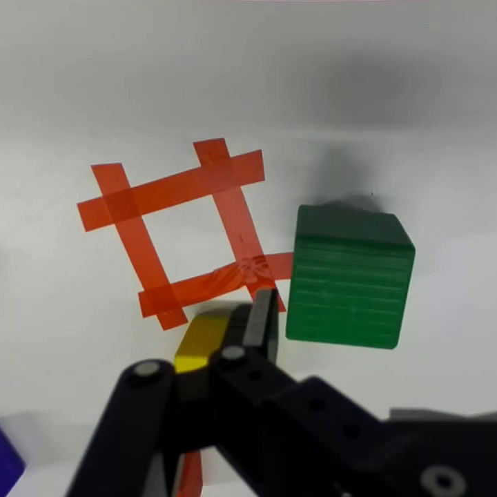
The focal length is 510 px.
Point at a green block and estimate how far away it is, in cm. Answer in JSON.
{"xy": [354, 247], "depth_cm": 20.7}
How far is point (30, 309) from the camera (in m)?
0.33
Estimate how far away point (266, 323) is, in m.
0.13
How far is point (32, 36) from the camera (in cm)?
26.8
